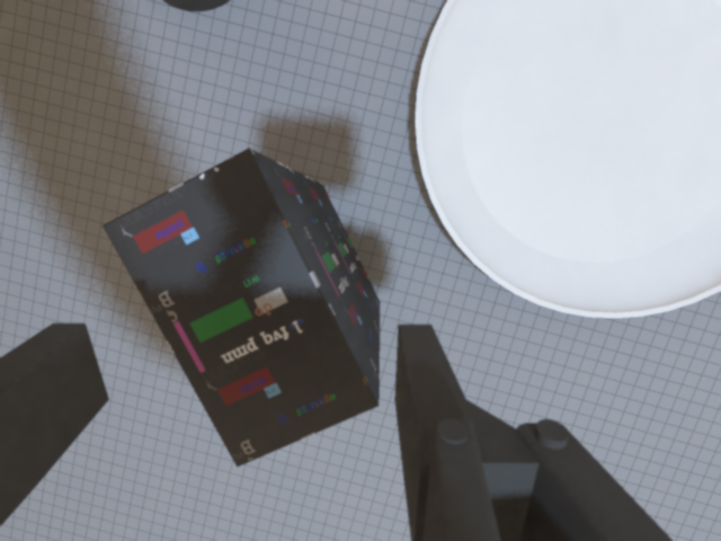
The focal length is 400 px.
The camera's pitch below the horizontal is 81°.
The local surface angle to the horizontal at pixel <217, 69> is 0°.
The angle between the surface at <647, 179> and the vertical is 90°.
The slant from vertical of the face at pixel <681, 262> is 66°.
